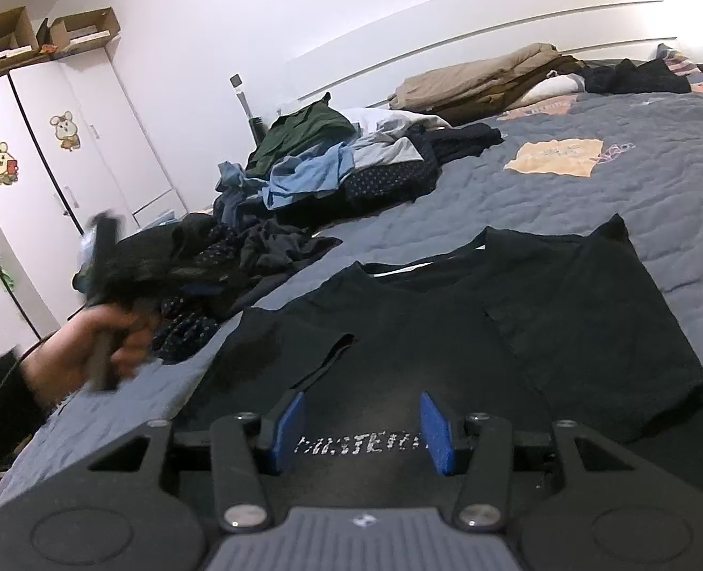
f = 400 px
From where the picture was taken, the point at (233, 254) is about 662 mm away.
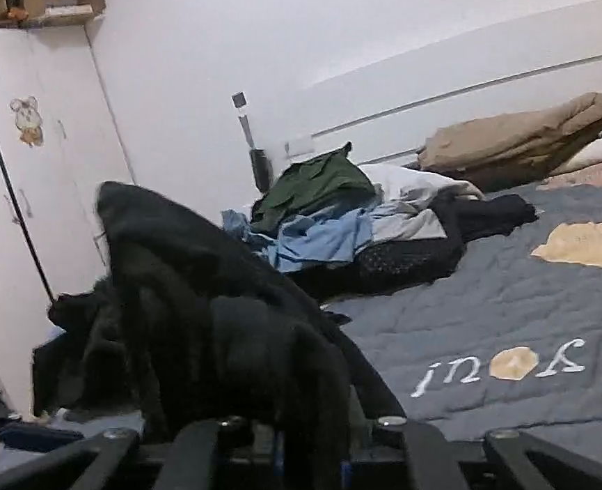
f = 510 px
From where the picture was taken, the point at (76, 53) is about 2522 mm away.
